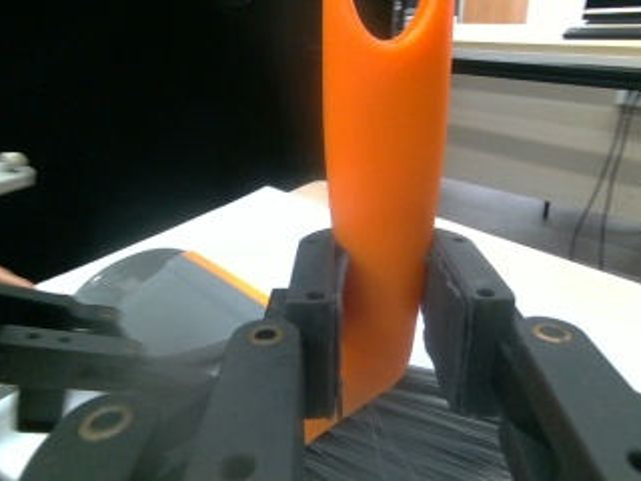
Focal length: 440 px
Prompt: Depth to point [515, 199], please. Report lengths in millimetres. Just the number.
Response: 1950

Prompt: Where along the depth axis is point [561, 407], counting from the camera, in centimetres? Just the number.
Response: 5.2

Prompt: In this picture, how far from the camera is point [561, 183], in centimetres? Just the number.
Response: 136.0

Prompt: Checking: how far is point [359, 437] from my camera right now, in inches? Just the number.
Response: 10.9

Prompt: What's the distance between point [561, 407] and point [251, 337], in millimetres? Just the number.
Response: 45

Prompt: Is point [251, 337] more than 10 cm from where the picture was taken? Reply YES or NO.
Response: NO

